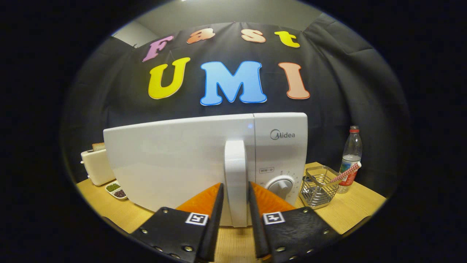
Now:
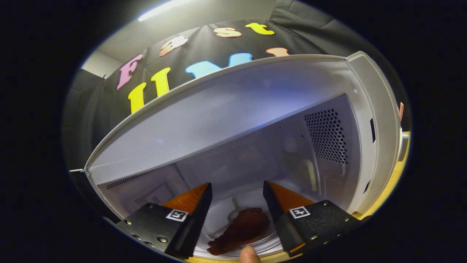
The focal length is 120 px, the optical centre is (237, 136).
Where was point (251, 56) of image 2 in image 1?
[260, 67]
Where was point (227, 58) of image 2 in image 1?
[239, 63]
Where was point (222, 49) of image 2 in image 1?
[238, 53]
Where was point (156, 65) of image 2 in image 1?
[180, 51]
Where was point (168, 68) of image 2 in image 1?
[189, 58]
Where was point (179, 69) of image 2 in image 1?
[197, 62]
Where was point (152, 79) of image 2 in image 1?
[173, 63]
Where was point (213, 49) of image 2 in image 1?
[231, 51]
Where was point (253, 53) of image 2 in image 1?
[264, 64]
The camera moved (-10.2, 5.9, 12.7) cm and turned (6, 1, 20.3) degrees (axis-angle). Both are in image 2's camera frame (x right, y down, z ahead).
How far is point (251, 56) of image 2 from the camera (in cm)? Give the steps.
Same point in image 1: (260, 67)
Lens distortion: too large to triangulate
Depth ≈ 47.3 cm
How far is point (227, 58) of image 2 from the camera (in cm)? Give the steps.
Same point in image 1: (239, 63)
Lens distortion: too large to triangulate
Depth ≈ 46.9 cm
